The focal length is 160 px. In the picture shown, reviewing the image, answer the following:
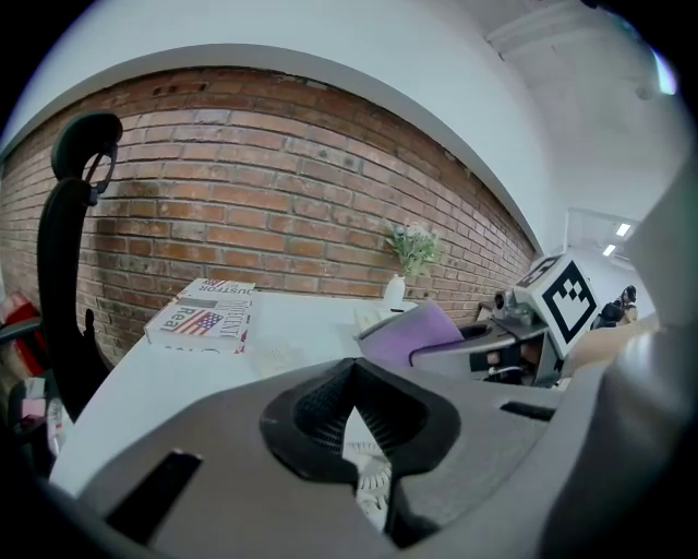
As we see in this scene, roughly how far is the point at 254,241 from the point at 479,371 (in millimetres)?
542

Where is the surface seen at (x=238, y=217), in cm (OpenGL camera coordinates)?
(-31.8, 17.2, -39.8)

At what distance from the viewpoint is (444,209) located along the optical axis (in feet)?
2.141

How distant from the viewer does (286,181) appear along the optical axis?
1.368ft

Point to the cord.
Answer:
(366, 467)

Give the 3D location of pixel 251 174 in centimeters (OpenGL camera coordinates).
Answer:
(-27.9, 29.3, -37.5)

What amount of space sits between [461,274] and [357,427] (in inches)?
36.85

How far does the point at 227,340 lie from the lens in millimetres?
214

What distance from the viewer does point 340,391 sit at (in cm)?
8.2

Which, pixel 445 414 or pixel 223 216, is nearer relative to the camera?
pixel 445 414

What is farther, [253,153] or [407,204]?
[407,204]

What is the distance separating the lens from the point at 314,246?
1.648ft

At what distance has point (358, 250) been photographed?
22.02 inches

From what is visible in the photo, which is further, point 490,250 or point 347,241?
point 490,250

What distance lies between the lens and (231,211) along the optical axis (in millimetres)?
385

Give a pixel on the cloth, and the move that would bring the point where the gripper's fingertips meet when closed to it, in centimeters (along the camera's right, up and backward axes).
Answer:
(409, 333), offset (5.3, -0.4, -5.2)

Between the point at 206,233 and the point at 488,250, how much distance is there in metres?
1.404

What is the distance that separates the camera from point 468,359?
11.8 centimetres

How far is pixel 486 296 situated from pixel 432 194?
0.954 metres
